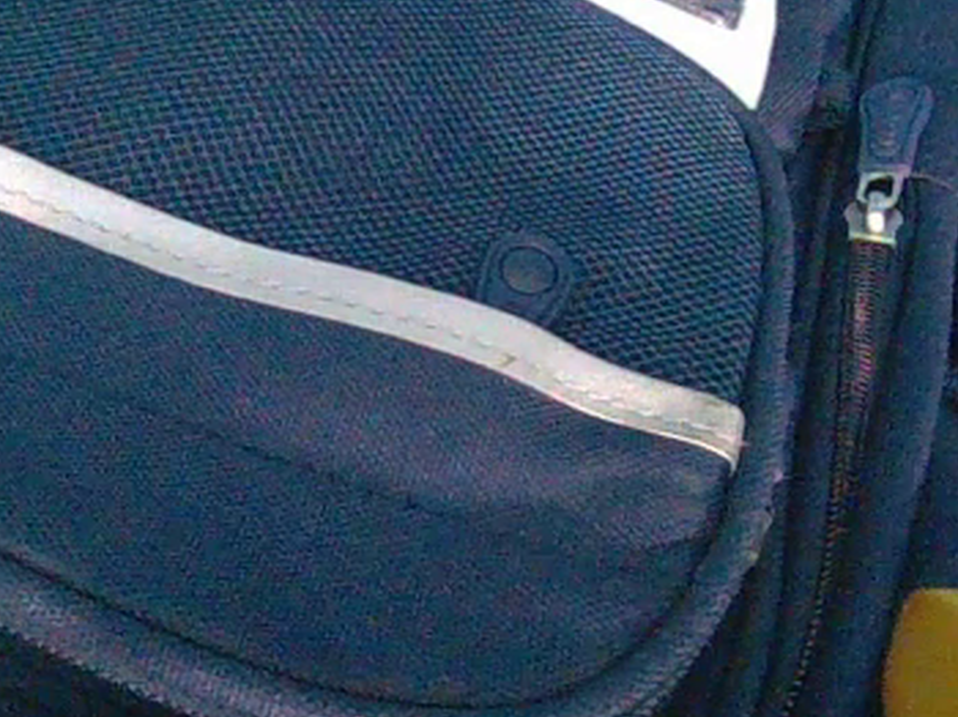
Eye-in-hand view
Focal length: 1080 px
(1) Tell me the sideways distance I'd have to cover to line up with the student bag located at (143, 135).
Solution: Left by 0.031 m
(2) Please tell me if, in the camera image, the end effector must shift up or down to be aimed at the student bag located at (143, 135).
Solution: Up
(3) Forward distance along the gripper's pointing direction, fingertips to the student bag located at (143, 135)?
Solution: About 0.083 m
